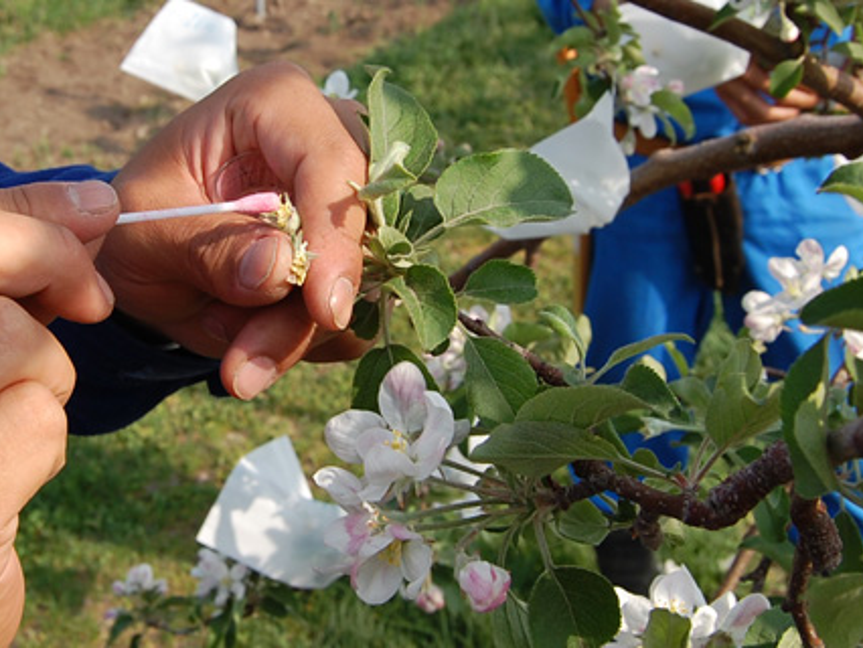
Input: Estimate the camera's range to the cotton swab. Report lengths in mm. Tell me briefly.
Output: I'd say 431 mm.
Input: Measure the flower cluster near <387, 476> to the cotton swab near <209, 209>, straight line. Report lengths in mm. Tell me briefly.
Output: Straight line: 103 mm.
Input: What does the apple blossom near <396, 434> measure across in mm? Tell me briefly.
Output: Just about 35 mm.
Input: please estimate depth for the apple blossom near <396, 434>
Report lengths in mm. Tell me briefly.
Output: Looks like 400 mm.
